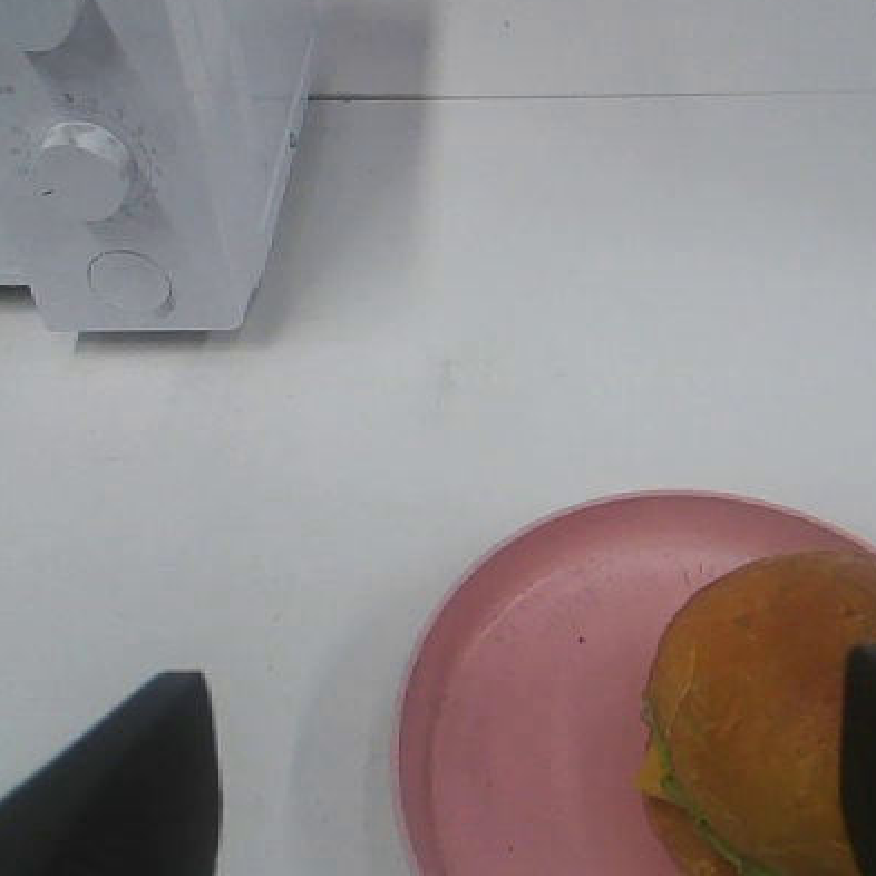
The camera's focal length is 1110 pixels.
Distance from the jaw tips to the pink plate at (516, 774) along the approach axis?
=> 222mm or so.
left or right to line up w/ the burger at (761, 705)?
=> I'm going with right.
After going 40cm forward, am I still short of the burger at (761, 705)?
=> No
